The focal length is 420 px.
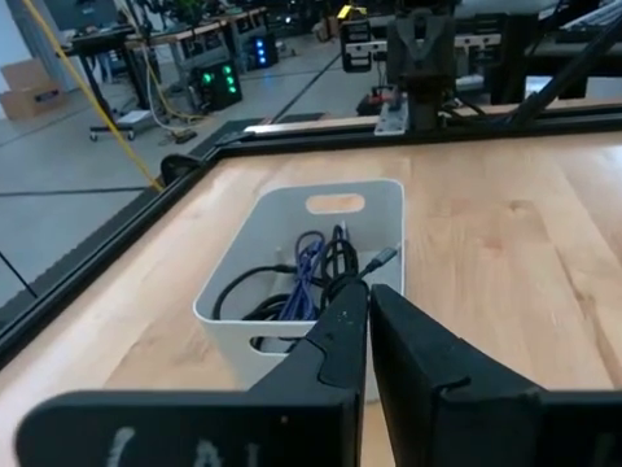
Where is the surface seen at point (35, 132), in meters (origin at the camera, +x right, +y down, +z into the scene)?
(-3.292, -1.201, 5.137)

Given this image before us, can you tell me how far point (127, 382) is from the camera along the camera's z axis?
341 mm

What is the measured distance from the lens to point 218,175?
70.6 centimetres

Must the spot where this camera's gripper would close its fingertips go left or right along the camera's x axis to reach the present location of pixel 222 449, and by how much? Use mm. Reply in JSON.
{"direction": "left", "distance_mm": 22}

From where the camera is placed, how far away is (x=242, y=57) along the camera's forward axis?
541.2 cm

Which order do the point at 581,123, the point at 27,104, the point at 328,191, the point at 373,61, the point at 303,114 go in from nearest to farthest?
the point at 328,191, the point at 373,61, the point at 581,123, the point at 303,114, the point at 27,104

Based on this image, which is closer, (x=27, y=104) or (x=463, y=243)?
(x=463, y=243)

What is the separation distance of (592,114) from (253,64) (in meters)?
5.39

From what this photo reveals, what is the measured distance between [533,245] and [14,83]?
6326mm

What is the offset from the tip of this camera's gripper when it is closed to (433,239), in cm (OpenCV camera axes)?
(11.5, -1.4, 33.0)

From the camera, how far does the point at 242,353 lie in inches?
10.72

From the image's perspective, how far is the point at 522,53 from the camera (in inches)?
34.22

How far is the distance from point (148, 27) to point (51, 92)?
2.27m

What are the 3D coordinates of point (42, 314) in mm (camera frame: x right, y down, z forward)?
(-268, 81, 426)

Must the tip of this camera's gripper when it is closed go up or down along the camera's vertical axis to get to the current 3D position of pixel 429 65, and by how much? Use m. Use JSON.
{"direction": "up", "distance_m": 0.199}

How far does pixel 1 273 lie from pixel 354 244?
2.67 metres

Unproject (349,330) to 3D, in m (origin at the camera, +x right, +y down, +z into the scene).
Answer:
(0.007, 0.018, 0.078)

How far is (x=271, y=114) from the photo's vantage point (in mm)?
3870

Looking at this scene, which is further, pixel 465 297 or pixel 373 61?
pixel 373 61

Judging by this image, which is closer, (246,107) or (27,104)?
(246,107)

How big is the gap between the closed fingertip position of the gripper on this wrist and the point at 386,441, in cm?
18.8

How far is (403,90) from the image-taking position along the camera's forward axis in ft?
2.20

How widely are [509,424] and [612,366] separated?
0.31 metres

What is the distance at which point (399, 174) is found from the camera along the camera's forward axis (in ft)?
1.94

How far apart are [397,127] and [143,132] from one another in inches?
167.94

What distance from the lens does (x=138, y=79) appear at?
4282 mm

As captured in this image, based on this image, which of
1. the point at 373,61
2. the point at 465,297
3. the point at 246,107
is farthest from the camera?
the point at 246,107
